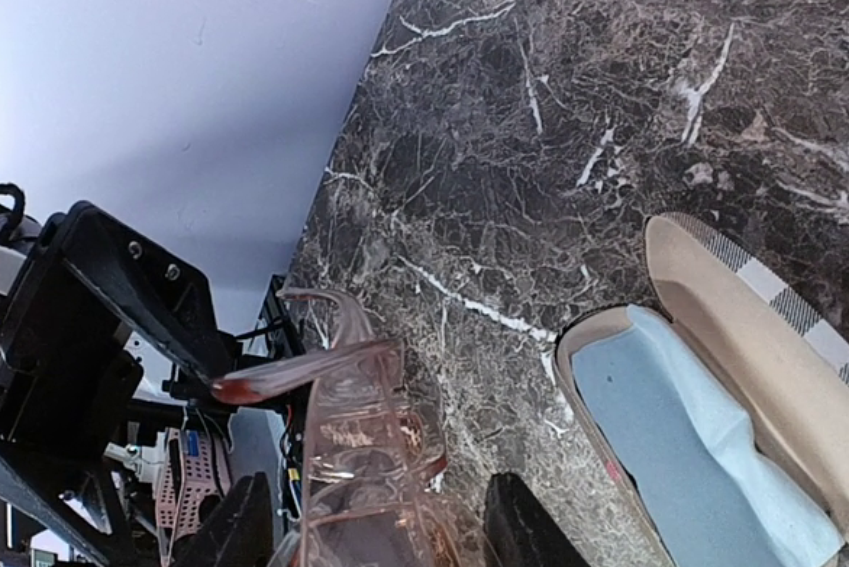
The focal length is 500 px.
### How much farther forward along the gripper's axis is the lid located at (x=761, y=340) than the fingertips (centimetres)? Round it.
5 centimetres

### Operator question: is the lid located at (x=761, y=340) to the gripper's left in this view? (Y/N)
N

